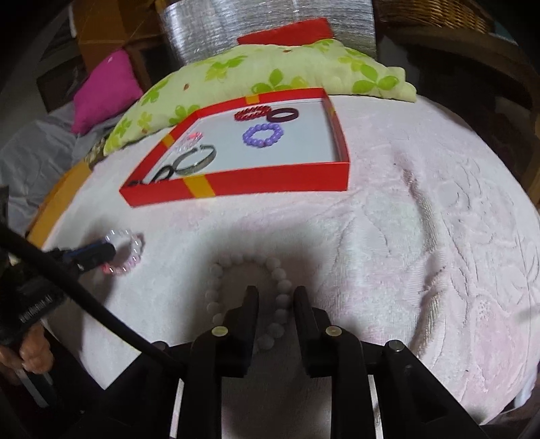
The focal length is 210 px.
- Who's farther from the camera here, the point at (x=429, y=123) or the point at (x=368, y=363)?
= point at (x=429, y=123)
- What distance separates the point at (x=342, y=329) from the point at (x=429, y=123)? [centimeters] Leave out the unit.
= 39.4
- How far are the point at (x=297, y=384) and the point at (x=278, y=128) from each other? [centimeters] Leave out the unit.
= 27.3
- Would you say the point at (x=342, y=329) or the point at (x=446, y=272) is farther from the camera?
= point at (x=446, y=272)
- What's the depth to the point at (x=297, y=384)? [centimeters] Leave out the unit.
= 9.8
